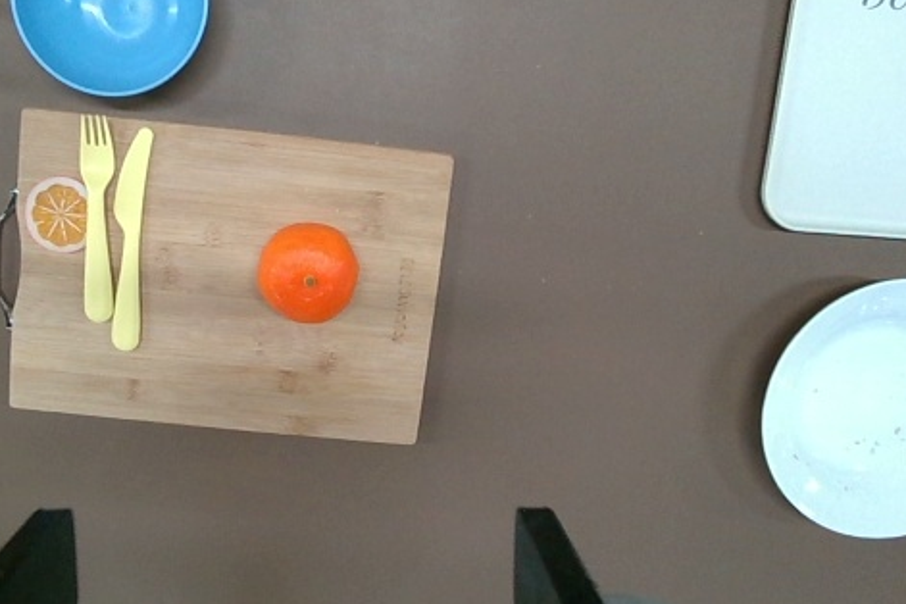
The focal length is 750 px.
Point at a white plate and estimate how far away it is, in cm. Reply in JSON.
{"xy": [858, 412], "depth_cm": 62.9}
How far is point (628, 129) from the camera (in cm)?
58.8
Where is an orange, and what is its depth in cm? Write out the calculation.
Location: (310, 268)
Opposite edges: (258, 272), (358, 272)
Size in the image = 358 − 258 = 100 px
Actual size ≈ 7.2 cm
Distance from the camera = focal length × actual size / size in the image = 750 × 7.2 / 100 = 54.0 cm
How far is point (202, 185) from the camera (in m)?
0.570
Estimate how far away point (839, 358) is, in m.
0.620
